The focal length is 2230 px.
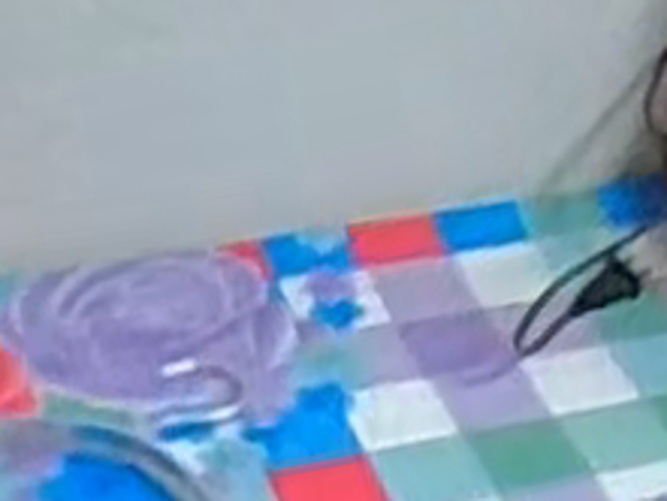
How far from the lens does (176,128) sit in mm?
1251

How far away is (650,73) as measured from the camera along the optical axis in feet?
4.336

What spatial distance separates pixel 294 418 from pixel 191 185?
0.524 ft

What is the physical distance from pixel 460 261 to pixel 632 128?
0.133 metres

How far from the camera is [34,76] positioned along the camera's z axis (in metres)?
1.212

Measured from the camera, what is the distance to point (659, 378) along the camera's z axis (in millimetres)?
1229

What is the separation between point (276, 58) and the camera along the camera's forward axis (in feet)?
4.103

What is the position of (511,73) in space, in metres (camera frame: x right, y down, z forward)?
(0.103, -0.102, 1.288)

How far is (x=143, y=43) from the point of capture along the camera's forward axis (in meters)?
1.225

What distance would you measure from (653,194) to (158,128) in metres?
0.301

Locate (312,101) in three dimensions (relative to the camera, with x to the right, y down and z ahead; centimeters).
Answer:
(-1.2, -8.5, 126.4)

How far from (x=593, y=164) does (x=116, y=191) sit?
0.287 metres

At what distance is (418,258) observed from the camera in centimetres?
130.7

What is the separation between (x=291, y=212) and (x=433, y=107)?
0.334 ft

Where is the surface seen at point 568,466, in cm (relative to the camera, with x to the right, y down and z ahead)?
(12.4, 11.4, 117.7)

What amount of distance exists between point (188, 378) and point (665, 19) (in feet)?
1.188

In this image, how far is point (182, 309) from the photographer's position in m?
1.250

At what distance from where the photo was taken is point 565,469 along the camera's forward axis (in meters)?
1.176
